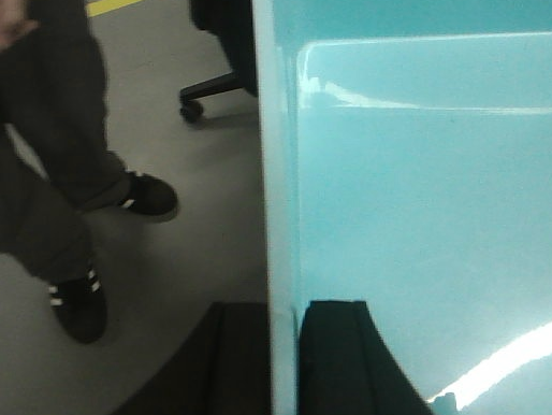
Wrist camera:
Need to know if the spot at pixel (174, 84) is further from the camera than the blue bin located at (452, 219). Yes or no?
Yes.
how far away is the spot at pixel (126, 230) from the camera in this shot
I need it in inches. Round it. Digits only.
54
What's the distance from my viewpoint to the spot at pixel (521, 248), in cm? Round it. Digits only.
20
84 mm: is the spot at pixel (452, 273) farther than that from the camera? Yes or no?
Yes.
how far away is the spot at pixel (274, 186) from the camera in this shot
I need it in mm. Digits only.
108
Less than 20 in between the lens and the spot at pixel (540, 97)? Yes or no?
Yes.
